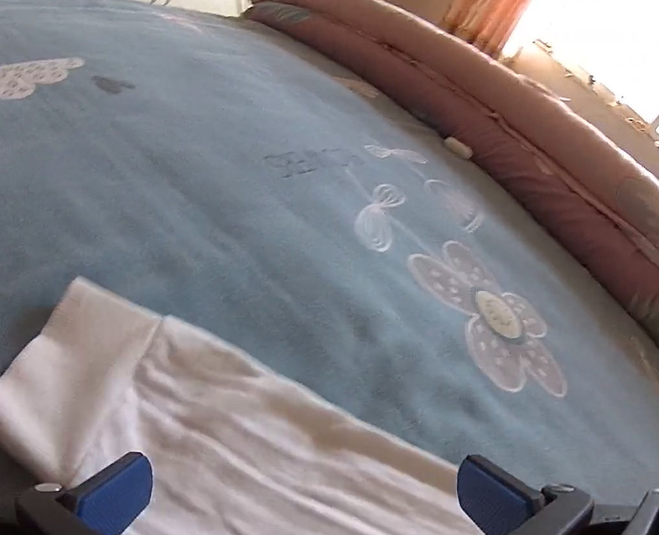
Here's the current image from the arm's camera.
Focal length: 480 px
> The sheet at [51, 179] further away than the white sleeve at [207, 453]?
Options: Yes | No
Yes
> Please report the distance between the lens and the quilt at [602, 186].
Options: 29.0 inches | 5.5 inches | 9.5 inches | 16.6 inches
29.0 inches
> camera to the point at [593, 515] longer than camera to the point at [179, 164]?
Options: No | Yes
No
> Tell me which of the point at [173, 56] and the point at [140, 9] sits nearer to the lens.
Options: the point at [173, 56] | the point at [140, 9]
the point at [173, 56]
